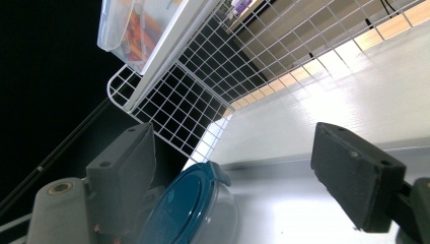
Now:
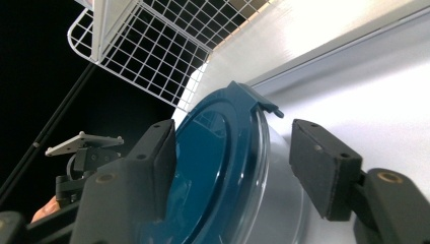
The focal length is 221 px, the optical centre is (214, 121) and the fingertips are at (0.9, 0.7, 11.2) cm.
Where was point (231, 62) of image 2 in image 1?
[256, 129]
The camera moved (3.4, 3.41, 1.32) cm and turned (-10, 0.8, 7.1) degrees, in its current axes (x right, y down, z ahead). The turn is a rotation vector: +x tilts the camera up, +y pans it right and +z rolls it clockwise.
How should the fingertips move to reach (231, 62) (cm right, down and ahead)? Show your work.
Same point in image 1: (256, 129)
Lens distortion: small
Without the rotation = (256, 129) rotated by (10, -0.8, -7.1) degrees = (252, 85)
Shift in y = 85 - 62 = 23 px
Pixels from centre = 85 - 121 = -36 px
Depth = (focal length * move down - pixels from centre * move ahead) / shift = (221 * 3.41 - (-36) * 1.32) / 23 = (753.61 - (-47.52)) / 23 = 801.13 / 23 = 34.8 cm
Right of the camera = (x - centre x) * depth / focal length = (231 - 214) * 34.8 / 221 = 2.7 cm
Down from the camera = (y - centre y) * depth / focal length = (62 - 121) * 34.8 / 221 = -9.3 cm
Offset = (right, down, depth) - fingertips = (2.7, -9.3, 34.8) - (0.9, 0.7, 11.2) = (1.8, -10.0, 23.6) cm
Is that point where the fingertips would close? no
